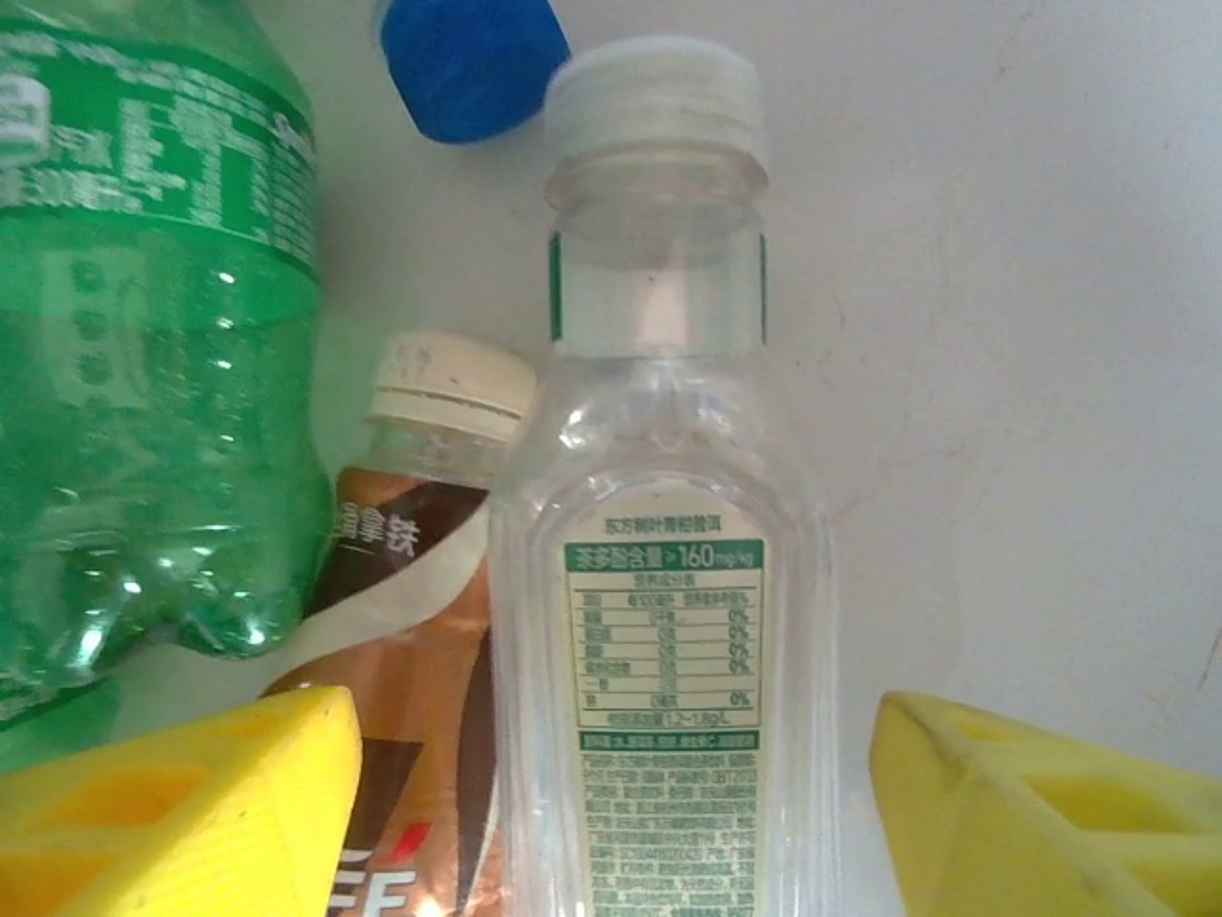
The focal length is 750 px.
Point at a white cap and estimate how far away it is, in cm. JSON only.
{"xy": [461, 383], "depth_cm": 14.0}
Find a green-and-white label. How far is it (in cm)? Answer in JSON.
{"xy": [669, 572], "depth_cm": 10.9}
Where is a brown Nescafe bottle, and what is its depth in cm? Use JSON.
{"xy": [396, 619], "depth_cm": 13.2}
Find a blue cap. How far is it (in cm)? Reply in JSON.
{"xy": [472, 65], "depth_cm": 13.3}
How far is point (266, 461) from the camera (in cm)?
12.7
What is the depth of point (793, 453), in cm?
16.6
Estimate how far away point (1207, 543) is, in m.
0.16
